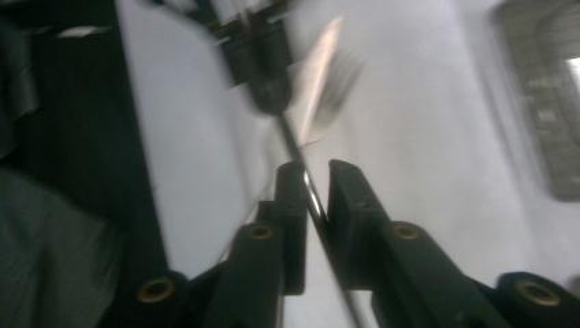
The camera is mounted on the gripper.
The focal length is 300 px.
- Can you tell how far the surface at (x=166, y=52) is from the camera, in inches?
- 8.3in
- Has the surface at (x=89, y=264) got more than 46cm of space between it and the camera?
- no
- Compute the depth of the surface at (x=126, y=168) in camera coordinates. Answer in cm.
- 24.9cm
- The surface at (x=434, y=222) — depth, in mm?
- 203mm
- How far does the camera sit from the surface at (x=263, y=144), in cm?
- 20.6cm
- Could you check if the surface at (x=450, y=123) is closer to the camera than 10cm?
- no
